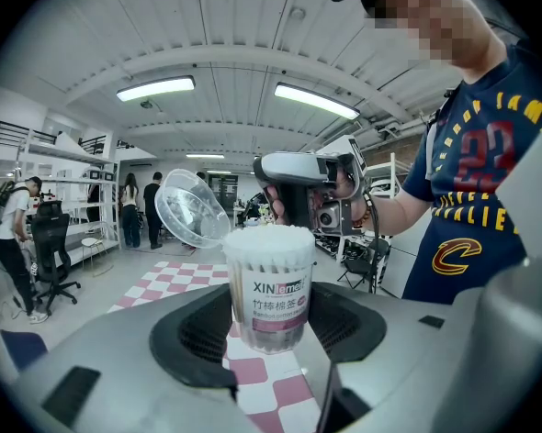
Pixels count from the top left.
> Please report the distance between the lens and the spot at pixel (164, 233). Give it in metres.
~3.331 metres
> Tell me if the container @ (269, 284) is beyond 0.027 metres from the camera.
yes
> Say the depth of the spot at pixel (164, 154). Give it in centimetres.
~413.8 centimetres
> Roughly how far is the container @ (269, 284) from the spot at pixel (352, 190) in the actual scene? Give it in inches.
~6.7 inches
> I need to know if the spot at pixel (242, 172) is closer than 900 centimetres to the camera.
yes
